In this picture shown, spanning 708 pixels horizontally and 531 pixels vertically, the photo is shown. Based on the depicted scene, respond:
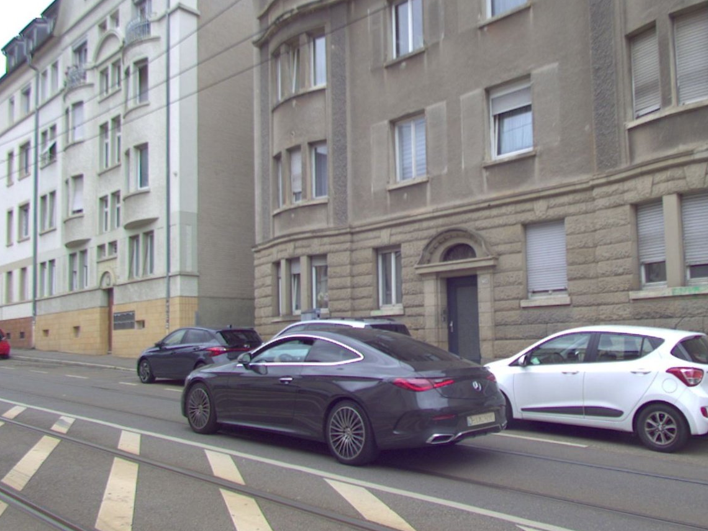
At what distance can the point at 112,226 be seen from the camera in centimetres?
2734

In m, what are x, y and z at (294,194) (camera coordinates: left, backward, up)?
(1.74, -18.82, 2.04)

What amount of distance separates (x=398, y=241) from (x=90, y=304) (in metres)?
17.6

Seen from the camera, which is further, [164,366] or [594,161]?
[164,366]

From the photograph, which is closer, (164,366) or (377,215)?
(164,366)

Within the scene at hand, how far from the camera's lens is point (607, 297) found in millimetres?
11716

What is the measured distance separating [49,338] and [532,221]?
26.3m

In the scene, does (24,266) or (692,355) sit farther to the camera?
(24,266)

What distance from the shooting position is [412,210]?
15.7 metres

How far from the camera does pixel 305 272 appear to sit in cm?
1784

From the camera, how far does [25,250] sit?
113 ft

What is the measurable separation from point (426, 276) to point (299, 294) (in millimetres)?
5161

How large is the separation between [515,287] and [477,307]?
1.08 metres

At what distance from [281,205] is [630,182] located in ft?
36.3

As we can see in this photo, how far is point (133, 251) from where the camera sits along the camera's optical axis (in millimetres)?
25846

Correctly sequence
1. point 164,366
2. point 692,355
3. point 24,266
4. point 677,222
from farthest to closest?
point 24,266 > point 164,366 > point 677,222 > point 692,355

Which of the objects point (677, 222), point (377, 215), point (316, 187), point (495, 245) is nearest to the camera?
point (677, 222)

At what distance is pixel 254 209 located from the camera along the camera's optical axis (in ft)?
67.3

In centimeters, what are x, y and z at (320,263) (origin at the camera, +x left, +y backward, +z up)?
(94, -1782, 6)

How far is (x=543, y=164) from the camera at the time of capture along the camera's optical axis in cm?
1312

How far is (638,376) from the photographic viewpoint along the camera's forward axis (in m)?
7.26

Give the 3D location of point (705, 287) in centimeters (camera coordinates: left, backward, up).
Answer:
(-598, -1012, -36)

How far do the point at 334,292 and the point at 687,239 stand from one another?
933cm
